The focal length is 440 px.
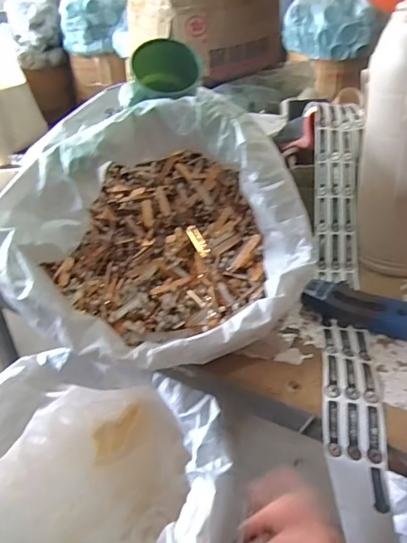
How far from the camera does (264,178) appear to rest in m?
0.548

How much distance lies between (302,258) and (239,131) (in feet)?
0.575

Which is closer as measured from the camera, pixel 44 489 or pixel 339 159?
pixel 44 489

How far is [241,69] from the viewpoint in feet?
6.210

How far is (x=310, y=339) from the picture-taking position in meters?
0.557

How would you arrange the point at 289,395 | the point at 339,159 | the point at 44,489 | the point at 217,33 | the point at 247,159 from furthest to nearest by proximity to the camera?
the point at 217,33
the point at 339,159
the point at 44,489
the point at 247,159
the point at 289,395

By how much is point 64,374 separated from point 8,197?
0.262 meters

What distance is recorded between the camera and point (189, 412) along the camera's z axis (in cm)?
59.3

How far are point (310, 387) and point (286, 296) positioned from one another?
0.338 ft

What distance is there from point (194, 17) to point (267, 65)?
0.436 metres

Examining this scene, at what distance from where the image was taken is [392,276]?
662 millimetres

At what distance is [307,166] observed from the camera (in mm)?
717

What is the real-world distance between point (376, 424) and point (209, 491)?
0.212 meters

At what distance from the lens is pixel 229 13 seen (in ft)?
5.510

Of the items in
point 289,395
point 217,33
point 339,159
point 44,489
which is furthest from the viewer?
point 217,33

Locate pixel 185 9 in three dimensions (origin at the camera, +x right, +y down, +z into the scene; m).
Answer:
(-0.072, -1.032, 1.711)

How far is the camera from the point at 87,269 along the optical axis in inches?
24.60

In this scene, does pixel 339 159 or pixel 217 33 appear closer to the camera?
pixel 339 159

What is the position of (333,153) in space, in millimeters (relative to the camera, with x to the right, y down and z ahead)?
(209, -191, 717)

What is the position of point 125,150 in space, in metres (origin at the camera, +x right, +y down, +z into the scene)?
(-0.101, -0.157, 0.569)

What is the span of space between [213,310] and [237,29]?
1608 mm

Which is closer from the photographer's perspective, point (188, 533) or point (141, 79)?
point (188, 533)

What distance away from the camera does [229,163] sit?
22.21 inches
